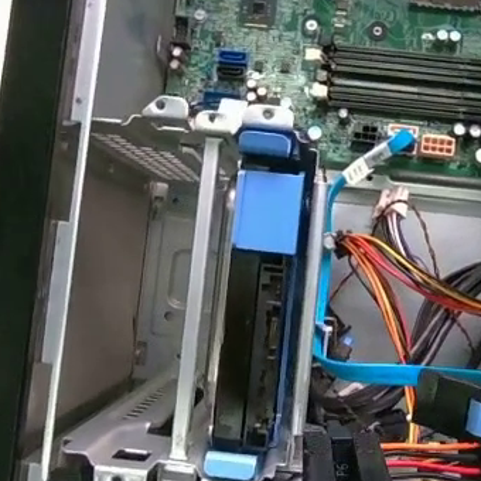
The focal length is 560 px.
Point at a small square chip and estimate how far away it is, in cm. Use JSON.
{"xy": [258, 3], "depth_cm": 33.4}
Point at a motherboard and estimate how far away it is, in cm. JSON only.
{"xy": [340, 7], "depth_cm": 33.5}
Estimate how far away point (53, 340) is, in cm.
17.7
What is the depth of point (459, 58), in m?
0.326
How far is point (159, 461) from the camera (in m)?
0.186
